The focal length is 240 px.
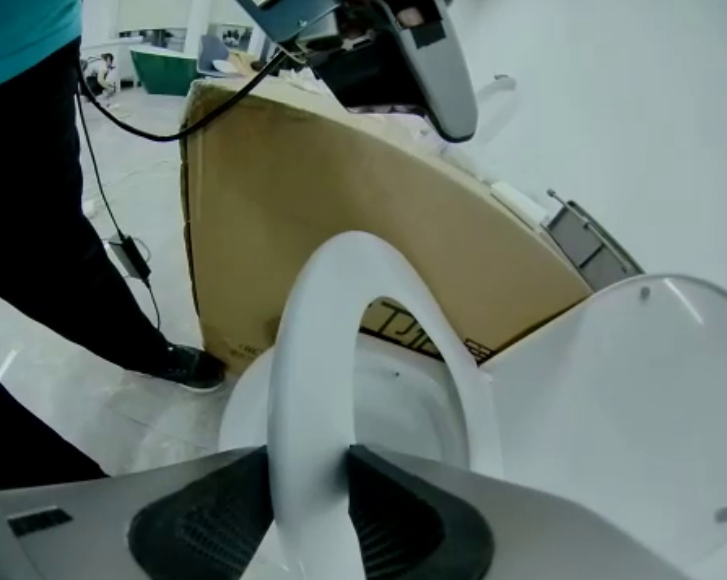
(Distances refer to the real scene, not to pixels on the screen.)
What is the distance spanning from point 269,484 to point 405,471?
6.0 cm

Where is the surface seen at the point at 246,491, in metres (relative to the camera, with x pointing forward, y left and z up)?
(0.068, 0.042, -0.077)

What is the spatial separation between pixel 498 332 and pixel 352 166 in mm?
350

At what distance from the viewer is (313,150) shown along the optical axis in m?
0.24

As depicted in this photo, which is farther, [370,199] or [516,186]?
[516,186]

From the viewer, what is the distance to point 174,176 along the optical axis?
1.03 meters

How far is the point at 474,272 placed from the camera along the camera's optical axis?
0.33 metres

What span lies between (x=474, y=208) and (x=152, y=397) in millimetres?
792

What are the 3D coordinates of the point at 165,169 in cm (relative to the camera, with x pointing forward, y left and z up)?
(103.4, 104.7, 71.6)

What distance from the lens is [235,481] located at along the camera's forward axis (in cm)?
6.2

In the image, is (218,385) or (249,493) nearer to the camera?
(249,493)

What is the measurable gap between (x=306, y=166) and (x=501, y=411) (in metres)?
0.46

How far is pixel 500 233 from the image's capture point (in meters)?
0.29

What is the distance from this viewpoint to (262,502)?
0.250ft

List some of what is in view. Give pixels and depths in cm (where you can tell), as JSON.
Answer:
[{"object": "bowl", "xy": [417, 402], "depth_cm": 42.9}, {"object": "seat ring", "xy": [343, 306]}]

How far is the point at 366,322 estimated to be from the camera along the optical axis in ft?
1.37

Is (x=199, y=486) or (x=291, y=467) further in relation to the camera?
(x=291, y=467)

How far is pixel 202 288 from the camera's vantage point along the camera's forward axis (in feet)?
1.29
